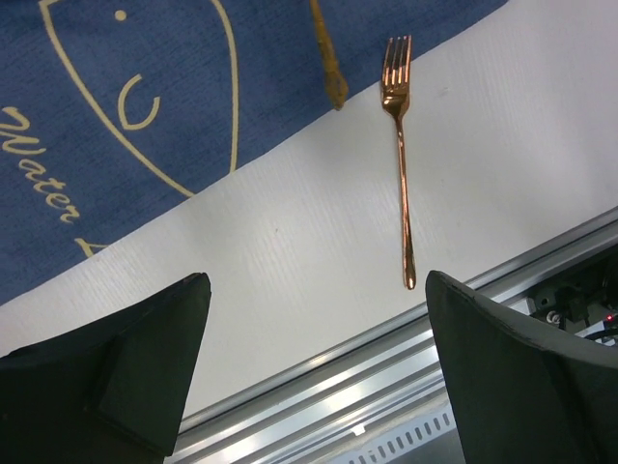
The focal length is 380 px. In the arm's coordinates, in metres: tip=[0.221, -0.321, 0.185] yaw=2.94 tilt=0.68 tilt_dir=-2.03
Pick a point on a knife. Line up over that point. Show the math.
Knife: pixel (328, 58)
Spot straight below the gripper: (276, 211)
Gap right in the picture ≈ 0.042 m
Gap up in the picture ≈ 0.119 m
Picture right, in the arm's axes = (cos(yaw), sin(yaw)) = (cos(2.94), sin(2.94)) = (-0.980, 0.200)
Picture up, in the arm's axes = (-sin(yaw), cos(yaw)) = (-0.200, -0.980)
Move = gap right * picture right + gap up * picture up = 0.042 * (-0.980, 0.200) + 0.119 * (-0.200, -0.980) = (-0.065, -0.108) m
Target = tip + move = (0.221, -0.321) + (-0.065, -0.108) = (0.156, -0.429) m
Distance to move = sqrt((-0.065)^2 + (-0.108)^2) = 0.126 m
Already lined up (within 0.02 m)? 0.126 >= 0.02, so no
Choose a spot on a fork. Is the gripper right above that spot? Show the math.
Fork: pixel (399, 146)
Spot straight below the gripper: (276, 211)
Gap right in the picture ≈ 0.104 m
Gap up in the picture ≈ 0.053 m
Picture right, in the arm's axes = (cos(yaw), sin(yaw)) = (cos(2.94), sin(2.94)) = (-0.980, 0.200)
Picture up, in the arm's axes = (-sin(yaw), cos(yaw)) = (-0.200, -0.980)
Move = gap right * picture right + gap up * picture up = 0.104 * (-0.980, 0.200) + 0.053 * (-0.200, -0.980) = (-0.113, -0.031) m
Target = tip + move = (0.221, -0.321) + (-0.113, -0.031) = (0.108, -0.352) m
Distance to move = sqrt((-0.113)^2 + (-0.031)^2) = 0.117 m
Lined up (within 0.02 m)? 0.117 >= 0.02, so no
